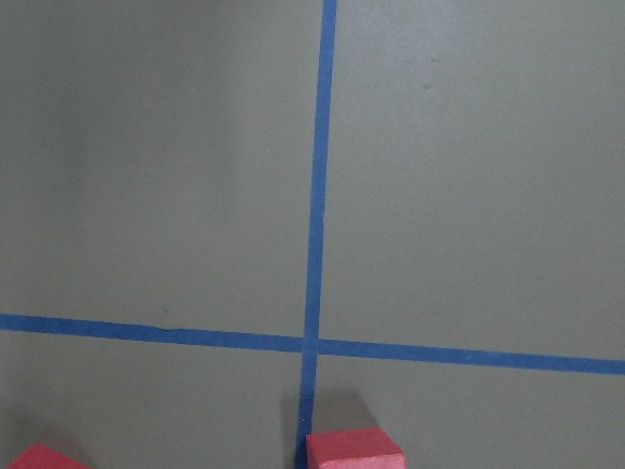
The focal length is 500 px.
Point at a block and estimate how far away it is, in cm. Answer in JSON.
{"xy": [370, 447], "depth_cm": 29.9}
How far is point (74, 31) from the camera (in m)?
0.341
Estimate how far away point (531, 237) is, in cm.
35.4
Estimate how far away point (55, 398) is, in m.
0.316
